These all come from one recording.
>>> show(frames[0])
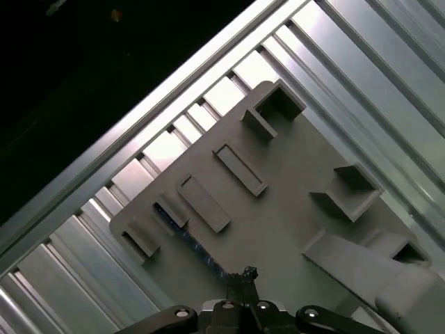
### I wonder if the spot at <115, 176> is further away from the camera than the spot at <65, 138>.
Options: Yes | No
No

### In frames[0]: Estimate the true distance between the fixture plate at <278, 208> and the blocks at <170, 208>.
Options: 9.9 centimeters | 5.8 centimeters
9.9 centimeters

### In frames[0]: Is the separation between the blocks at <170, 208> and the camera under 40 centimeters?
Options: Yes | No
Yes

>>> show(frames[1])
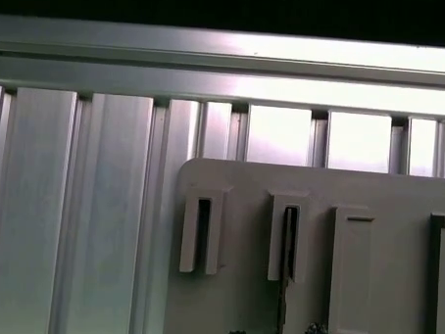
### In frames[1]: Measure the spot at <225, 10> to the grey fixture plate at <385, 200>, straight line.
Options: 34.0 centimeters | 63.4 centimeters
63.4 centimeters

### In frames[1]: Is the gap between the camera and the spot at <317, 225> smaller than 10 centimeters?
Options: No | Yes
No

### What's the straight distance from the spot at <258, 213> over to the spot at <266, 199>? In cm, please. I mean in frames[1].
0.8 centimeters

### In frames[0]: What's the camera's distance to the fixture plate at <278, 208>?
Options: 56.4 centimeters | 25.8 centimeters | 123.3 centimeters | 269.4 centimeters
25.8 centimeters

